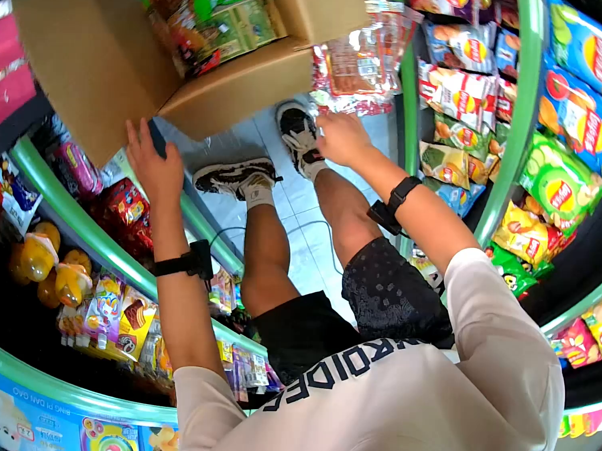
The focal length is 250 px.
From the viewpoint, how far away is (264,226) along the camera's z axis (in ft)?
2.093

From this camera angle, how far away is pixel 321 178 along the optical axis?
66.4cm

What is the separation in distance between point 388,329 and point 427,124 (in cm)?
61.7

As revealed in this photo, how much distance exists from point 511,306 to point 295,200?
2.955 feet

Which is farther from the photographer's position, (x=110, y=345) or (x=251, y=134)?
(x=251, y=134)

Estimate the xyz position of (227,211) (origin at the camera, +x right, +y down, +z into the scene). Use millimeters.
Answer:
(-292, -53, 948)

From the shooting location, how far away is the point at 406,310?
396 millimetres

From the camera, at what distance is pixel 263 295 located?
0.514 meters

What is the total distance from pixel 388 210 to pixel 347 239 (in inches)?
3.85

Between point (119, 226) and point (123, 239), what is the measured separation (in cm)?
5.1

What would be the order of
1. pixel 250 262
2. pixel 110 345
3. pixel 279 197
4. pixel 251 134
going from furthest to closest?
pixel 279 197
pixel 251 134
pixel 250 262
pixel 110 345

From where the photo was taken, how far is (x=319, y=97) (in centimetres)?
62.9

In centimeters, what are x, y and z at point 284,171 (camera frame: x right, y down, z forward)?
(-6.3, -20.0, 90.2)

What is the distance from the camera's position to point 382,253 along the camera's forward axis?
0.438m

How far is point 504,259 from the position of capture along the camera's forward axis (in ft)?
1.755

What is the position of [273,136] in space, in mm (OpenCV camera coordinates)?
(-91, -295, 776)

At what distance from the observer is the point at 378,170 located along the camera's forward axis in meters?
0.389

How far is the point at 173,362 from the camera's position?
0.284 m

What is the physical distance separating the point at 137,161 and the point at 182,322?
265 mm

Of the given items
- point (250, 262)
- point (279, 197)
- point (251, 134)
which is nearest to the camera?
point (250, 262)

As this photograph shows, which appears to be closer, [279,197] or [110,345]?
[110,345]

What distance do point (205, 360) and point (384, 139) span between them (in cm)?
101.6

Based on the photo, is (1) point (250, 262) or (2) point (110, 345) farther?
(1) point (250, 262)
